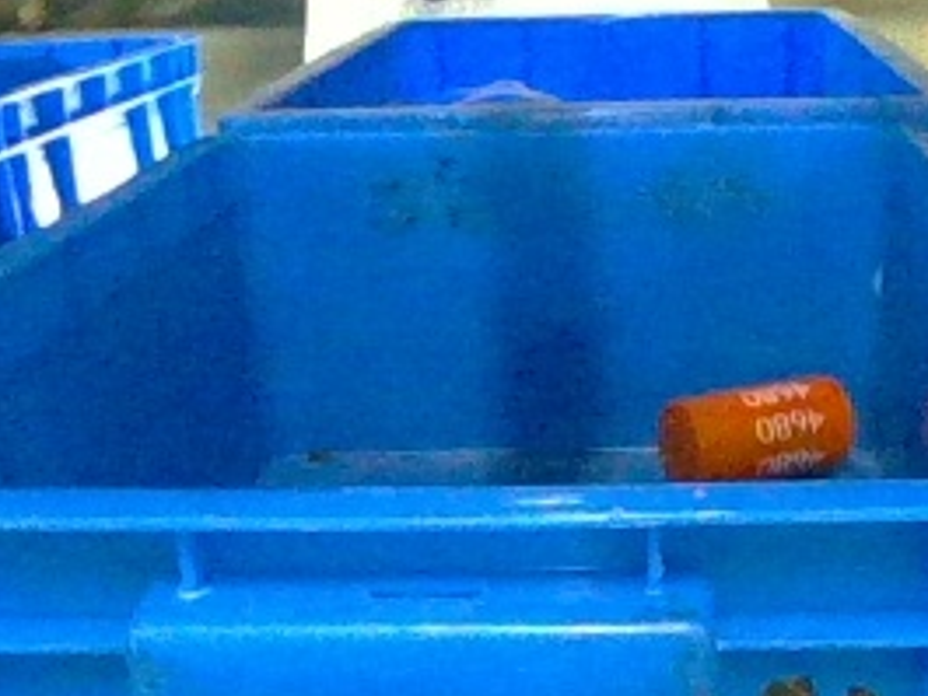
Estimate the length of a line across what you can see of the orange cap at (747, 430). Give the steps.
Physical size ≈ 8.7 cm
Opposite edges: (659, 435), (855, 425)
Size in the image = √((855 - 659)² + (435 - 425)²) = 196 px
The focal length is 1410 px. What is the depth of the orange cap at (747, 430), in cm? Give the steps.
Distance from the camera = focal length × physical size / size in the image = 1410 × 8.7 / 196 = 62.6 cm
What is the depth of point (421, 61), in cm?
108.3
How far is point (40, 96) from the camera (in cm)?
83.2
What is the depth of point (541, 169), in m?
0.643
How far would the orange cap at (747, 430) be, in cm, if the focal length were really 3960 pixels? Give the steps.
Distance from the camera = focal length × physical size / size in the image = 3960 × 8.7 / 196 = 175.8 cm
